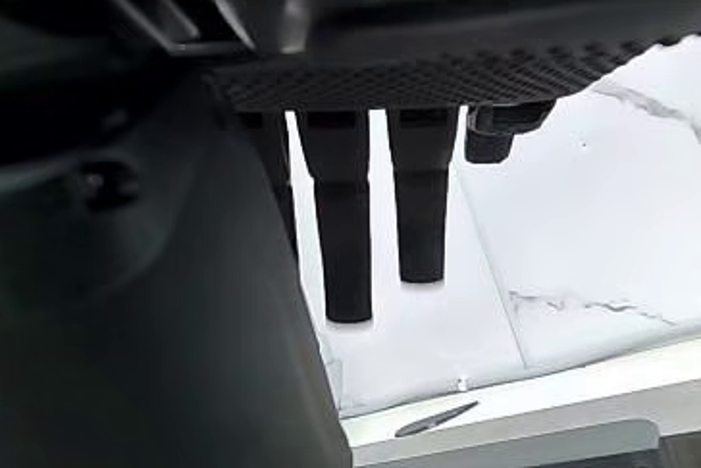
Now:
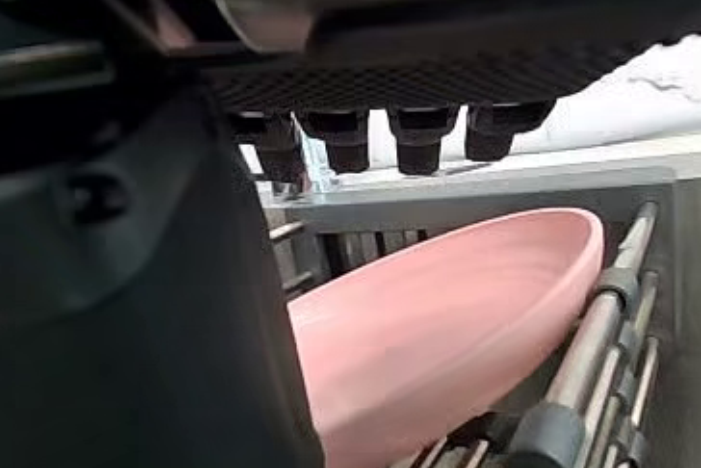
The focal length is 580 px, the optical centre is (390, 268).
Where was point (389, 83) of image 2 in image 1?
on the gripper
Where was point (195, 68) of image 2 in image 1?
on the gripper
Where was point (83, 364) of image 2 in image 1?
on the gripper
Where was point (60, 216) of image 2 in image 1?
on the gripper
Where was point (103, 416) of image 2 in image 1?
on the gripper
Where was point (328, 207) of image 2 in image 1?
out of view
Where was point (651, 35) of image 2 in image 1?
on the gripper
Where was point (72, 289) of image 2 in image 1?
on the gripper
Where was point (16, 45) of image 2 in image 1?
on the gripper
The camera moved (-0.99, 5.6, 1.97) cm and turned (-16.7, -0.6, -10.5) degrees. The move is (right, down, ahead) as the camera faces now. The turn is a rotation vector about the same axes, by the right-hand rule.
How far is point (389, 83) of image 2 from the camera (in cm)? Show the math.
Same point in image 1: it moves with the camera, so can't triangulate
Depth by eye ~ 7.1 cm
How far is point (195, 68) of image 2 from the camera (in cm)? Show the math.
Same point in image 1: it moves with the camera, so can't triangulate
Depth by eye ~ 5.8 cm
